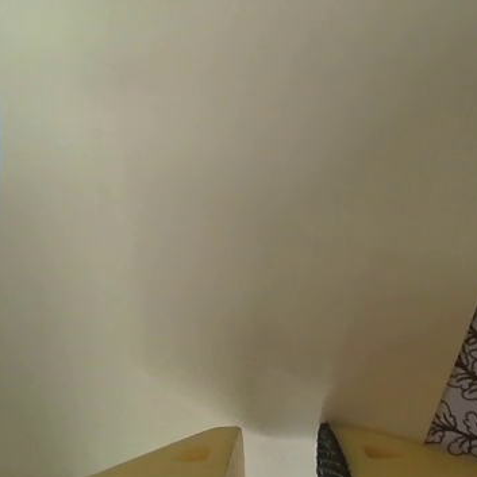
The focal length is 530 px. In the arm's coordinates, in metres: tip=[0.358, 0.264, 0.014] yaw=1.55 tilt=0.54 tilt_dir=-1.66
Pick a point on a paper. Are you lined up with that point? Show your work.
Paper: at (270, 129)
Spot straight below the gripper: (296, 438)
Error right in the image ~ -0.003 m
Error up in the image ~ 0.055 m
Image right, in the arm's axes = (cos(yaw), sin(yaw)) = (cos(1.55), sin(1.55)) = (0.021, 1.000)
Image up, in the arm's axes = (-sin(yaw), cos(yaw)) = (-1.000, 0.021)
Move = error right * image right + error up * image up = -0.003 * (0.021, 1.000) + 0.055 * (-1.000, 0.021) = (-0.055, -0.002) m
Target = tip + move = (0.358, 0.264) + (-0.055, -0.002) = (0.303, 0.262) m
Distance to move = sqrt((-0.055)**2 + (-0.002)**2) = 0.055 m
Lined up (within 0.02 m)? 0.055 >= 0.02, so no
